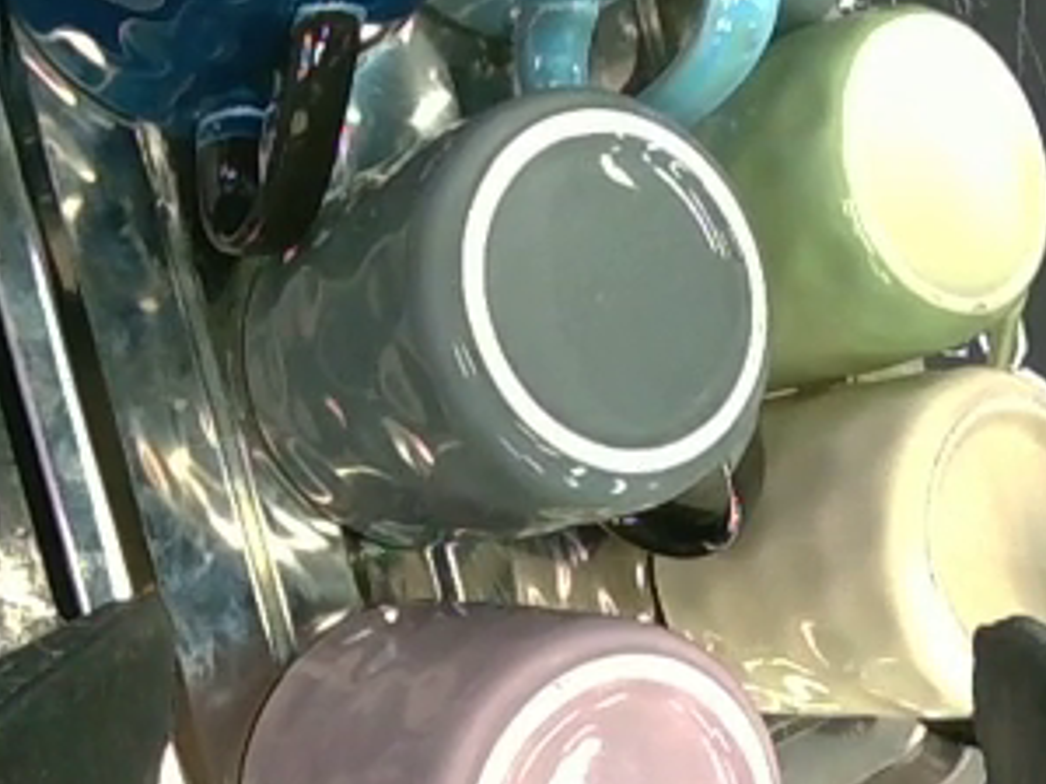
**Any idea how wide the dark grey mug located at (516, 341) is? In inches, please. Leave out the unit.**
3

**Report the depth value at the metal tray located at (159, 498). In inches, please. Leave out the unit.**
12

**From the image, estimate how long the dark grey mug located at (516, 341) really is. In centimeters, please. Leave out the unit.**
11

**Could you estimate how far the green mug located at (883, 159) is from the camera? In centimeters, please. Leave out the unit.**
30

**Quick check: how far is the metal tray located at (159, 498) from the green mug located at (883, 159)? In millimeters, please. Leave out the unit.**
176

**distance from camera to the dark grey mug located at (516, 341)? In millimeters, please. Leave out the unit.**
247

